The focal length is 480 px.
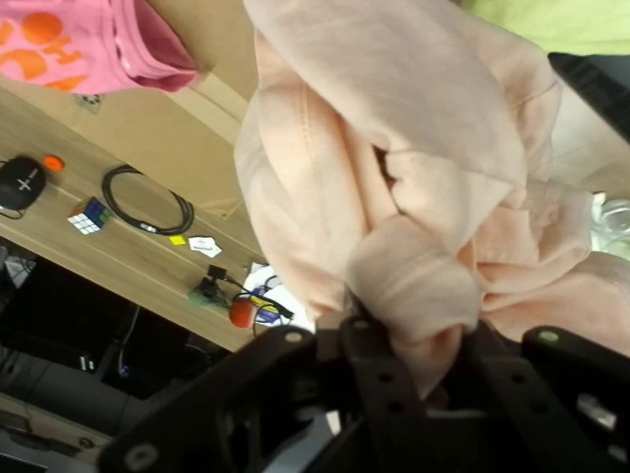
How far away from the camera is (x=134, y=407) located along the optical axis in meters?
3.217

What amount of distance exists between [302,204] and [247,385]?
67mm

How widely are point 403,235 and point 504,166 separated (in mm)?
44

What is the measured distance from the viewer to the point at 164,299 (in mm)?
1407

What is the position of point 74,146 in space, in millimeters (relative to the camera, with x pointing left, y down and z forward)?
(515, -192, 1017)

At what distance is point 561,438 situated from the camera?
3.13 inches

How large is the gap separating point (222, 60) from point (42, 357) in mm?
2447

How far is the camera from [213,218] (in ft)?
3.645

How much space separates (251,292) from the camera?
1295mm

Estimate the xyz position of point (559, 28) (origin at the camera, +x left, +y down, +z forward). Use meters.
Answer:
(-0.168, -0.143, 0.337)

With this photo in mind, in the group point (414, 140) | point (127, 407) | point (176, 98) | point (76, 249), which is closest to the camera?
point (414, 140)

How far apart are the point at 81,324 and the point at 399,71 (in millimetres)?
2566

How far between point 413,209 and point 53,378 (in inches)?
132.66

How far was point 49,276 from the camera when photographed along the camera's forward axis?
7.977ft

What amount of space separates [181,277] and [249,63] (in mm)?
902

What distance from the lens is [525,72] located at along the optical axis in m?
0.174

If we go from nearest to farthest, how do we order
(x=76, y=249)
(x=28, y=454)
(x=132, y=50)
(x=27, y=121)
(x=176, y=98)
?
(x=132, y=50) < (x=176, y=98) < (x=27, y=121) < (x=76, y=249) < (x=28, y=454)

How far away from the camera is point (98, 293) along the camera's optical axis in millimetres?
2490

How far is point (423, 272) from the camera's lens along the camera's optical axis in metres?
0.131

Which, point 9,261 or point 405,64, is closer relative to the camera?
point 405,64

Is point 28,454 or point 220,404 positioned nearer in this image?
point 220,404

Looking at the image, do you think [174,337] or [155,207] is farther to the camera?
[174,337]

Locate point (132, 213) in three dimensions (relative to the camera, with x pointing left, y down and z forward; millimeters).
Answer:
(437, -56, 1144)
